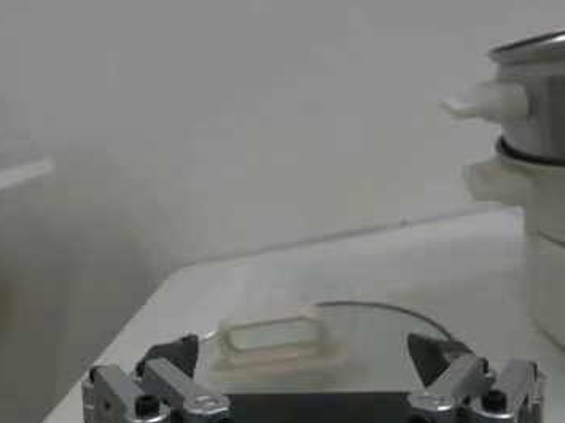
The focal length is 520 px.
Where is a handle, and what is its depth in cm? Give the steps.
Position in the image: (497, 100)
Edge pixels: (451, 98), (529, 105)
Size in pixels = √((529 - 451)² + (105 - 98)²) = 78 px
Physical size ≈ 5.4 cm
Distance = focal length · physical size / size in pixels = 520 · 5.4 / 78 = 36.0 cm
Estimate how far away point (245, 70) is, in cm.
71.7
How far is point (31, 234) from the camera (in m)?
0.836
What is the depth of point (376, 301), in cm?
53.4
